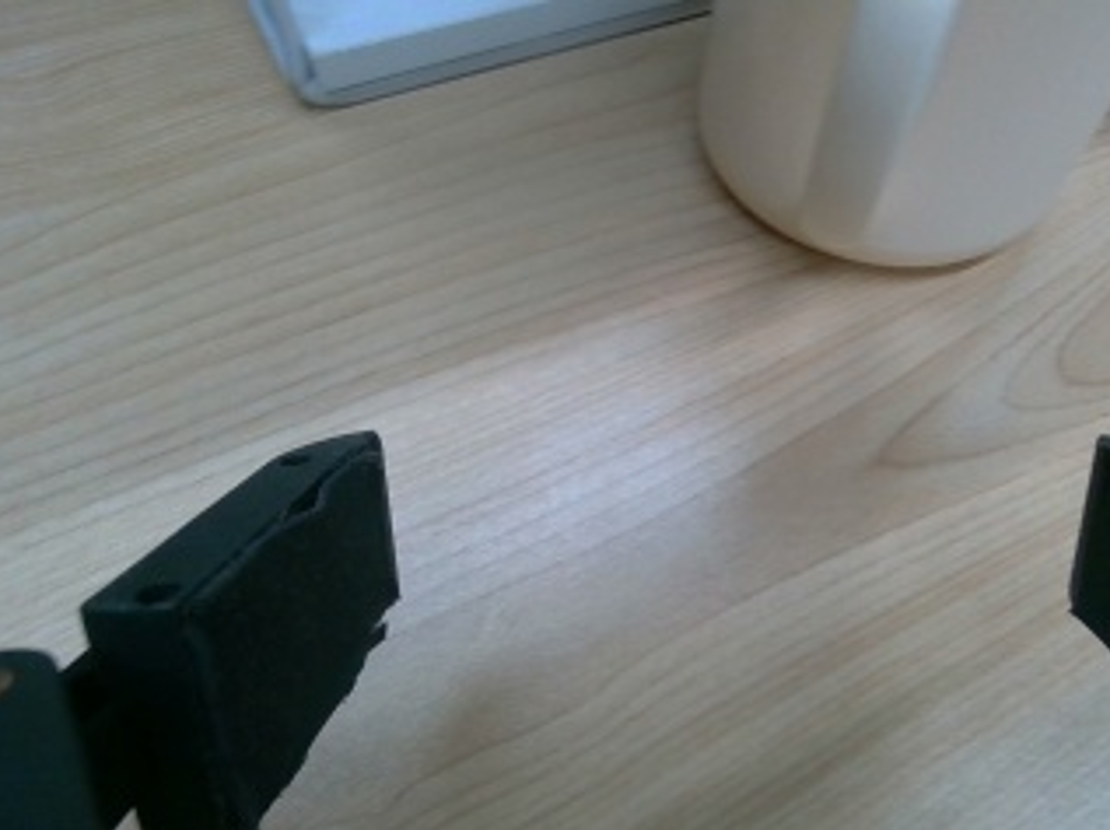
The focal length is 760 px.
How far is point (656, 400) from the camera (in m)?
0.15
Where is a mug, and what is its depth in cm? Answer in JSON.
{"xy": [905, 113], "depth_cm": 13.0}
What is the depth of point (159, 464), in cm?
13.1
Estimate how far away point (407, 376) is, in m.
0.14
